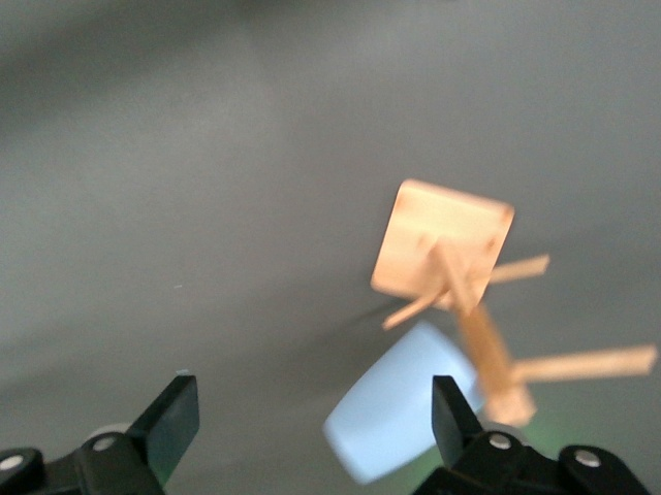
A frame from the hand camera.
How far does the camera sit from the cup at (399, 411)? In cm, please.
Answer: 27.8 cm.
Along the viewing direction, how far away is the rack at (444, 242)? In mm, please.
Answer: 561 mm.
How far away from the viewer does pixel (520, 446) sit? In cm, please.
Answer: 10.3 cm.
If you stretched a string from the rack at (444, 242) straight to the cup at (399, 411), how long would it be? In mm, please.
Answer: 328 mm.
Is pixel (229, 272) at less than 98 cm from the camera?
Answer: Yes.
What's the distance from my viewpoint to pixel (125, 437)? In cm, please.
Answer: 10.8 cm.
